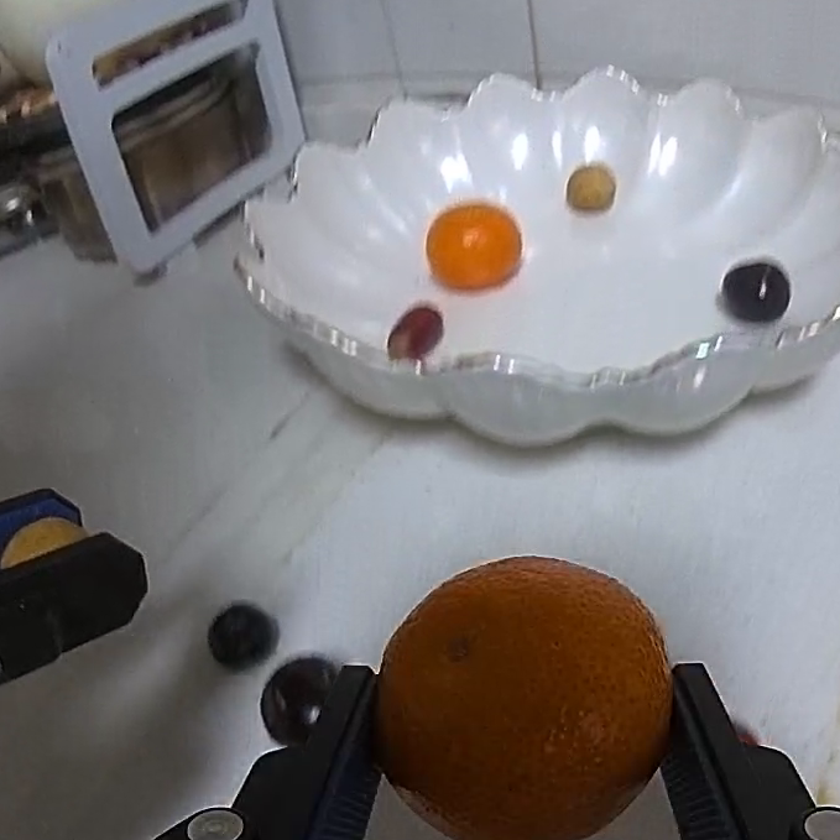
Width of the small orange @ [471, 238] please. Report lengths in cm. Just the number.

4.4

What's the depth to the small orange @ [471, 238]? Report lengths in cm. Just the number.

33.1

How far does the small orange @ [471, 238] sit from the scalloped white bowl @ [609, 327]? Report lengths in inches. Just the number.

2.9

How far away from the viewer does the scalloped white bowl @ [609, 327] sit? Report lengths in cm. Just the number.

32.5

